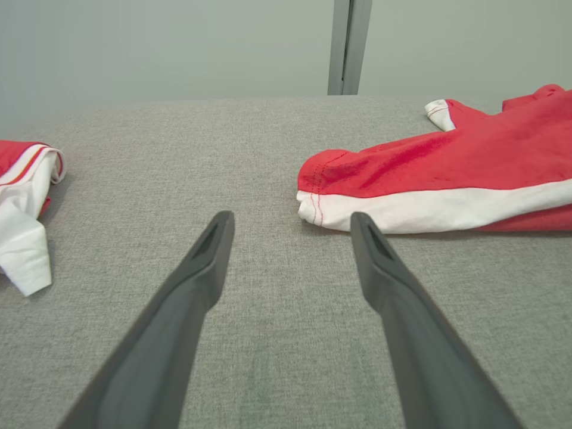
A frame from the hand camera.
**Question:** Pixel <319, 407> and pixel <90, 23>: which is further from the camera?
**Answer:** Pixel <90, 23>

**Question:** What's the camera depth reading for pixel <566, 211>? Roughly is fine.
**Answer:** About 19 centimetres

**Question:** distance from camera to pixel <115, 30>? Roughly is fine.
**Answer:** About 55 centimetres

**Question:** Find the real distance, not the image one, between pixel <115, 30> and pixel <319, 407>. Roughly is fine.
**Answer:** About 71 centimetres

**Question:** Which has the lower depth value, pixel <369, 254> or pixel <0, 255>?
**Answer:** Pixel <369, 254>

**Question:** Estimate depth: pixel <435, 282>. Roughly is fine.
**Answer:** About 17 centimetres

